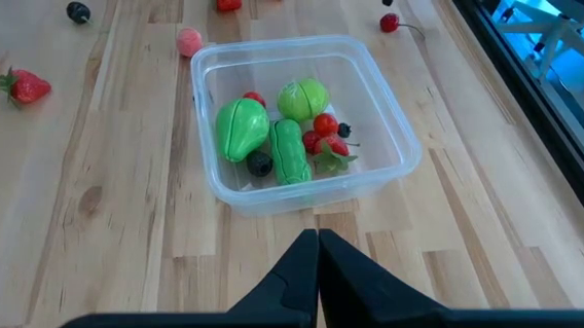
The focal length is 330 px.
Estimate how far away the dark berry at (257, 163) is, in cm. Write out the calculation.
Actual span ~ 2.5 cm
Endpoints: (247, 163), (272, 163)
Apparent span = 272 - 247 = 25 px
Depth = focal length * actual span / apparent span = 330 * 2.5 / 25 = 33.0 cm
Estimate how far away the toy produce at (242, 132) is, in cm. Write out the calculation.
Actual span ~ 5.6 cm
Endpoints: (242, 99), (242, 159)
Apparent span = 159 - 99 = 60 px
Depth = focal length * actual span / apparent span = 330 * 5.6 / 60 = 30.8 cm
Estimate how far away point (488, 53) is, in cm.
45.9
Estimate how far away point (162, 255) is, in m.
0.277
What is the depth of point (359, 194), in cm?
31.2
